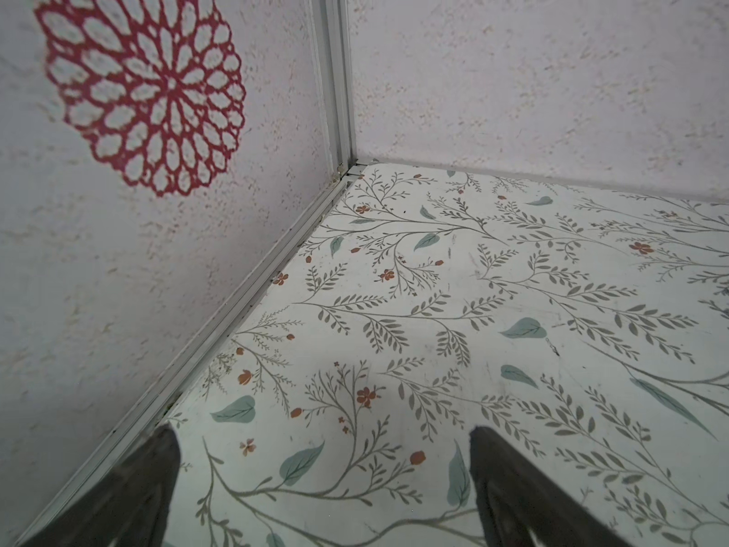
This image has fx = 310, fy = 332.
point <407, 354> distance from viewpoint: 24.3 cm.
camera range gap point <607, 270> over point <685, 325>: 3.8 cm.
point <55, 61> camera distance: 17.1 cm.
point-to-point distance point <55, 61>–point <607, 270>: 43.4 cm.
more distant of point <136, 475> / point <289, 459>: Point <289, 459>.
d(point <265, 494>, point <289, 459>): 2.2 cm.
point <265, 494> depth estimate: 18.4 cm.
